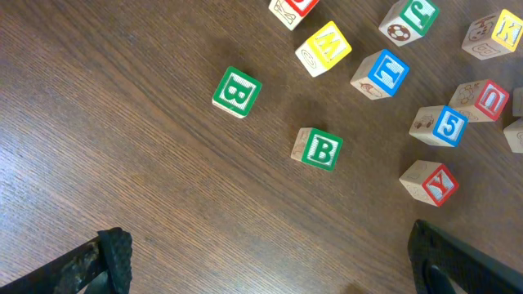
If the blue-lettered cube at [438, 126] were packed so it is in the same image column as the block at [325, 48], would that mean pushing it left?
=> yes
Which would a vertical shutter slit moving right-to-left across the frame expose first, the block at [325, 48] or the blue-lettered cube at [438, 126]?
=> the blue-lettered cube
